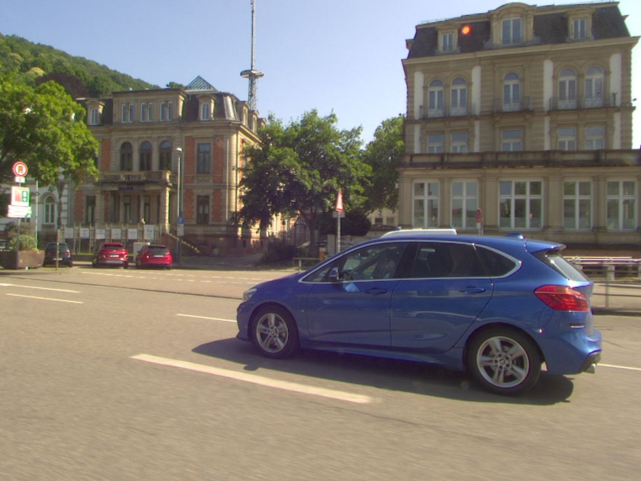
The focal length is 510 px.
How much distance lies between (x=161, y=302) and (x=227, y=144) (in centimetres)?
3050

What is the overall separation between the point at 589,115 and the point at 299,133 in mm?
20408

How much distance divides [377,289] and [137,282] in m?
13.4

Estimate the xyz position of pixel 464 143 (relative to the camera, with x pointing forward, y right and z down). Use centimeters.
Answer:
(3966, 1082, -712)

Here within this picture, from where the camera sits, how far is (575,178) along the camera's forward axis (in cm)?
3248

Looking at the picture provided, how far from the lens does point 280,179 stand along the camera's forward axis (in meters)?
32.5

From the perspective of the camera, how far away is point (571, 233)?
32154mm

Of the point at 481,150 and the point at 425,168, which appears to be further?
the point at 481,150

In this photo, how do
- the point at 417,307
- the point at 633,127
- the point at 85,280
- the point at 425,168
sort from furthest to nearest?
the point at 633,127
the point at 425,168
the point at 85,280
the point at 417,307

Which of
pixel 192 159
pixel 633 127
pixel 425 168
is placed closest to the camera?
pixel 425 168

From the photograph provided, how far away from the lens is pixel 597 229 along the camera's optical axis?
3206cm

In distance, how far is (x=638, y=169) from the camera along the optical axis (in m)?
31.6

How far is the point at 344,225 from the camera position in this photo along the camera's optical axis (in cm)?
6597

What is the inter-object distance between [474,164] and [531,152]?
10.8 ft

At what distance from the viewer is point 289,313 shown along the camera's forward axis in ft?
20.4

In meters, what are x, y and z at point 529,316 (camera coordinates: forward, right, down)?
(5.08, 1.97, 0.69)

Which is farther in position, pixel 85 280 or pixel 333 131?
pixel 333 131

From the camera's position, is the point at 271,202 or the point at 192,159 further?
the point at 192,159

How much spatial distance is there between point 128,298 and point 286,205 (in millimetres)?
20558

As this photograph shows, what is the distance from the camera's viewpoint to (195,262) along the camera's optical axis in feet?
118

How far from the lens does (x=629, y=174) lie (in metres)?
31.7

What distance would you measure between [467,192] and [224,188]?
18.9m

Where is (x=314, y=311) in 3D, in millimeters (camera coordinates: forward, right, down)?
(6068, -85, 806)
